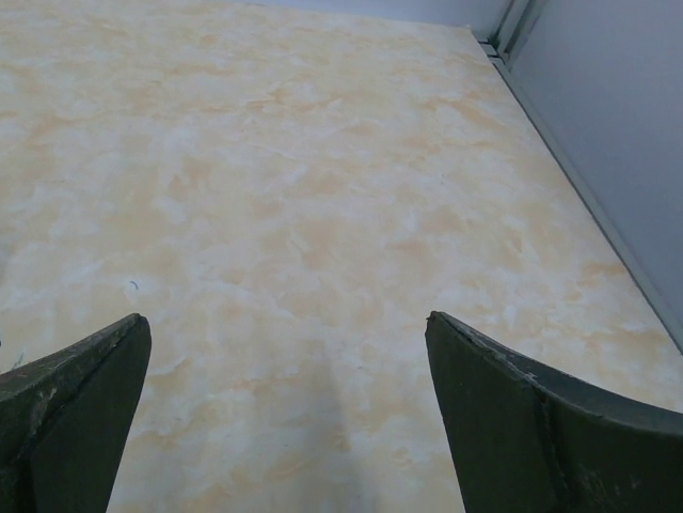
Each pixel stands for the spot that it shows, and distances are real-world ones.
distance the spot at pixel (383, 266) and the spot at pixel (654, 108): 0.269 metres
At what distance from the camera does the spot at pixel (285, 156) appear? 0.323 metres
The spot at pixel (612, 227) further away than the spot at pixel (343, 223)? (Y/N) Y
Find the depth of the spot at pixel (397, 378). 0.235 metres
